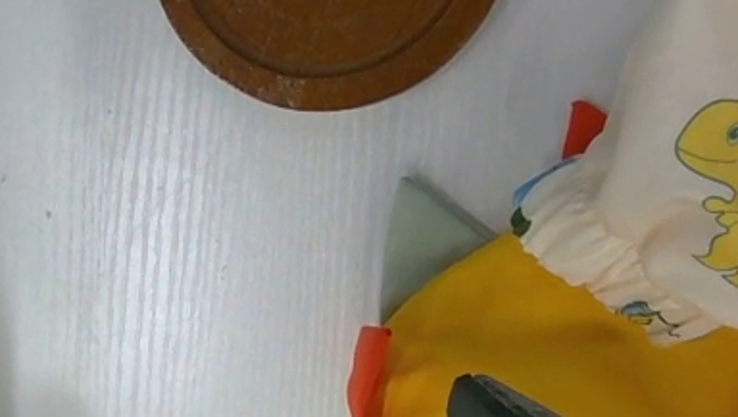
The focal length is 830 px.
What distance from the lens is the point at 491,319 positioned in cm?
26.0

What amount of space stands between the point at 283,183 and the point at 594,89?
9.7cm

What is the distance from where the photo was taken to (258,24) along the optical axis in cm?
25.9

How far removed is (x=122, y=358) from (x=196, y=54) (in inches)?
4.36

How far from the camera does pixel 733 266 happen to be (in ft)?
0.660

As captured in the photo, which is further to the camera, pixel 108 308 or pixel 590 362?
pixel 108 308

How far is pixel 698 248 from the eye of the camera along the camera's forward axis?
202 millimetres

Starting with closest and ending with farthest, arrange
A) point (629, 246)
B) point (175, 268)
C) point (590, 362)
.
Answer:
point (629, 246), point (590, 362), point (175, 268)

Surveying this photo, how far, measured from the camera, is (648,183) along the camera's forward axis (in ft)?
0.650

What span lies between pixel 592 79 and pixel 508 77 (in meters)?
0.024

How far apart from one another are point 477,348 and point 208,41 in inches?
4.89

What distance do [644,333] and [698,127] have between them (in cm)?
8.4

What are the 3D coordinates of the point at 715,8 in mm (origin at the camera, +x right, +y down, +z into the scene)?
(72, -42, 197)

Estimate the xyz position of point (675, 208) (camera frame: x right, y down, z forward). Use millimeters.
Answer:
(66, 1, 198)

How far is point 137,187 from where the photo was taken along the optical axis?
0.278 meters

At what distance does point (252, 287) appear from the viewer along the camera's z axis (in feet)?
0.918

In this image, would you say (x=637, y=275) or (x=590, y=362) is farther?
(x=590, y=362)

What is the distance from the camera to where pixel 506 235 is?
0.863ft

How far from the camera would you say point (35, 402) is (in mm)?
293

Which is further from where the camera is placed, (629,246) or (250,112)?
(250,112)

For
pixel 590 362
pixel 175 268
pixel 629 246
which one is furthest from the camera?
pixel 175 268

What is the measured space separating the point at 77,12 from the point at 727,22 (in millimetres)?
188

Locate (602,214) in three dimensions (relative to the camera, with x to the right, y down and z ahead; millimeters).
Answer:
(54, 2, 209)
